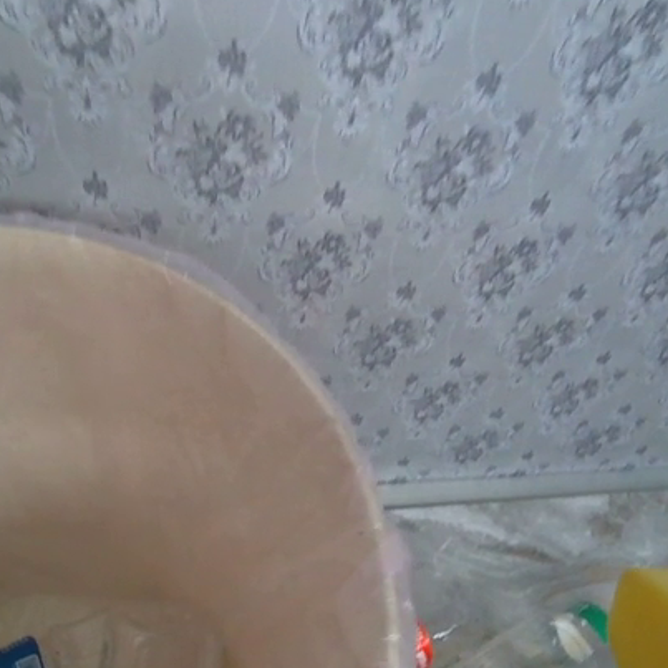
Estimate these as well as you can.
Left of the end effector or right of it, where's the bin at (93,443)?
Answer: left
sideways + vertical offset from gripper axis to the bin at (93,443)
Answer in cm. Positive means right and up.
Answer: [-9.2, -9.6]
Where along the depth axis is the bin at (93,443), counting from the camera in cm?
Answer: 30.7
